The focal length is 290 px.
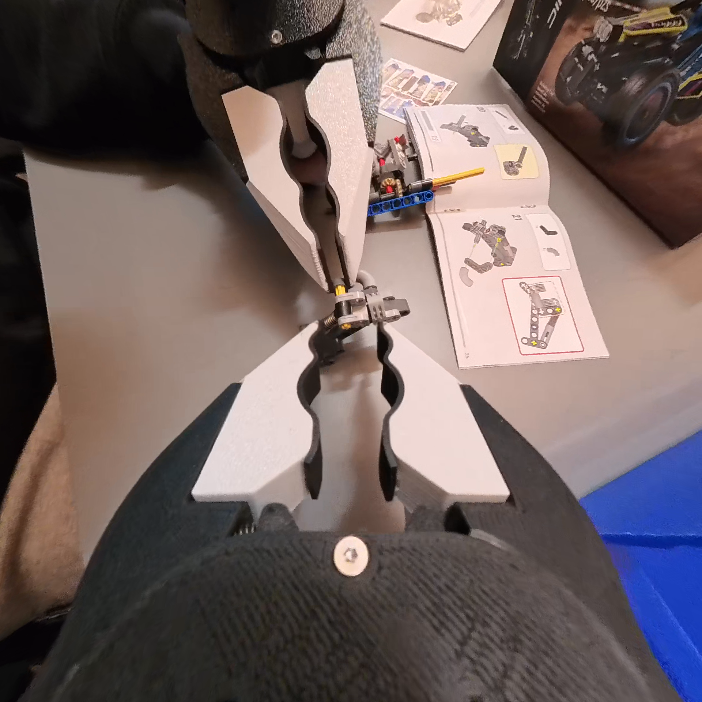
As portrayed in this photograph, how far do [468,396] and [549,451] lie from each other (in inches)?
5.14

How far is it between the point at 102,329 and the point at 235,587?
223 mm

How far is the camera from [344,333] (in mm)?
163

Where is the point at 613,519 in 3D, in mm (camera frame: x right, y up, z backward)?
(108, -69, -122)

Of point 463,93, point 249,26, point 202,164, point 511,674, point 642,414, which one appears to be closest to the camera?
point 511,674

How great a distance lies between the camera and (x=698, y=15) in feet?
0.572

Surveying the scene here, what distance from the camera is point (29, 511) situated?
8.33 inches

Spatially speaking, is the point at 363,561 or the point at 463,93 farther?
the point at 463,93

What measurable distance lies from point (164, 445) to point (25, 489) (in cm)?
12.9

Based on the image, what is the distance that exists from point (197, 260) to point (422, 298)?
0.559 ft

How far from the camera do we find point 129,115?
227 mm

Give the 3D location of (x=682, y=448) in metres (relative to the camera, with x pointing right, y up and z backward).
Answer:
(0.185, -0.054, -0.164)

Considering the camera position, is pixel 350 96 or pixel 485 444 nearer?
pixel 485 444

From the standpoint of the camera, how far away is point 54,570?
0.220 m

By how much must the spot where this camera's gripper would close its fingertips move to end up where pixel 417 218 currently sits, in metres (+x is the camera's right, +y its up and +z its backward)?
(0.054, 0.093, -0.087)

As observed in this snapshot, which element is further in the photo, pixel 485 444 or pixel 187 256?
pixel 187 256

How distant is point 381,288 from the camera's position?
21.7 centimetres

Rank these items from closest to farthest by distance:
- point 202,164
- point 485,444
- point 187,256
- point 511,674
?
1. point 511,674
2. point 485,444
3. point 187,256
4. point 202,164

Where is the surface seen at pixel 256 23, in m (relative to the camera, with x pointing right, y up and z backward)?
(-0.042, 0.147, -0.132)

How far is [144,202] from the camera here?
241mm

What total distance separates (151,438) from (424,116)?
0.347 metres

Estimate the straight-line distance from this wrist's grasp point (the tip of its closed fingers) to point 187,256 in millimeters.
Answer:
154

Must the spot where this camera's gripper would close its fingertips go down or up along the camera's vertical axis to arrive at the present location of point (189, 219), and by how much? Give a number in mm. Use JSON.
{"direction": "up", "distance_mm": 91}

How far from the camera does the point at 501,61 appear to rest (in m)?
0.295

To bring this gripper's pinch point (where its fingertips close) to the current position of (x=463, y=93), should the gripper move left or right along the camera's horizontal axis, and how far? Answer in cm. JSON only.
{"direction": "right", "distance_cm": 11.3}

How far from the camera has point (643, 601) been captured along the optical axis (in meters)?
0.109

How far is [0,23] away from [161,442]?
0.299 m
